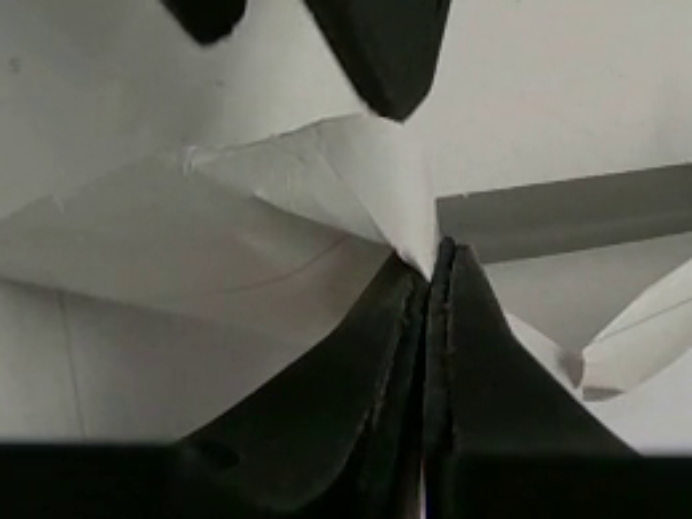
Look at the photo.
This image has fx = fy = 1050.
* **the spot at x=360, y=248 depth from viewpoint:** 15.0cm
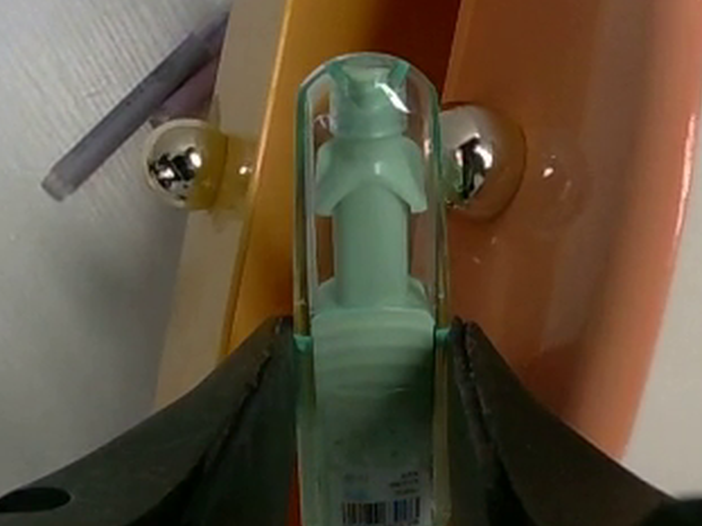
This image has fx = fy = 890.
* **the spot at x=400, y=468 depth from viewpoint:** 14.1cm
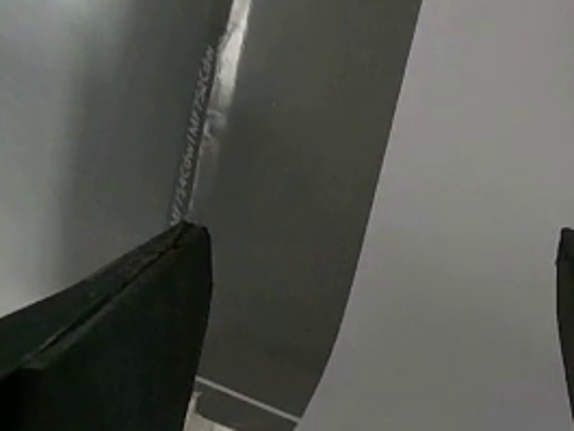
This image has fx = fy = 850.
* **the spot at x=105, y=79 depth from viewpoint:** 23.6cm
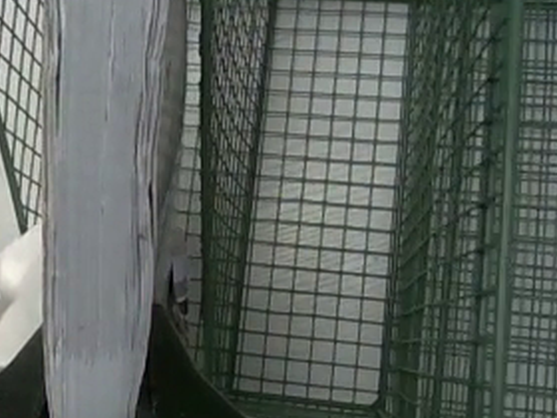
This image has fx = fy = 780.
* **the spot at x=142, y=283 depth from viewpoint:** 9.0cm
